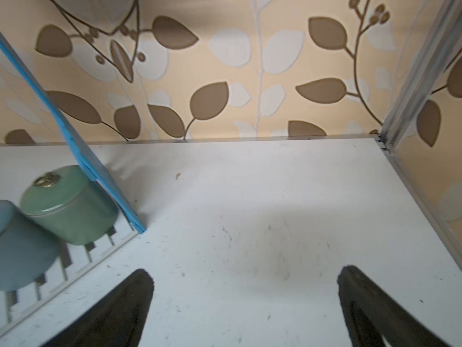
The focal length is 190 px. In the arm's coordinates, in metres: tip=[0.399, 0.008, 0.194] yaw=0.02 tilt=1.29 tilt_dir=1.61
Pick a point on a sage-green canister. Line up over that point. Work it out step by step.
Sage-green canister: at (66, 203)
Going straight down, the gripper lands at: (253, 345)
Error right in the picture ≈ -0.233 m
Error up in the picture ≈ 0.118 m
Picture right, in the arm's axes = (cos(yaw), sin(yaw)) = (cos(0.02), sin(0.02)) = (1.000, 0.020)
Picture up, in the arm's axes = (-sin(yaw), cos(yaw)) = (-0.020, 1.000)
Move = error right × picture right + error up × picture up = -0.233 × (1.000, 0.020) + 0.118 × (-0.020, 1.000) = (-0.235, 0.113) m
New position = tip + move = (0.399, 0.008) + (-0.235, 0.113) = (0.164, 0.121) m
Distance to move = √((-0.235)² + 0.113²) = 0.261 m
Lined up already (within 0.02 m)? 0.261 ≥ 0.02, so no
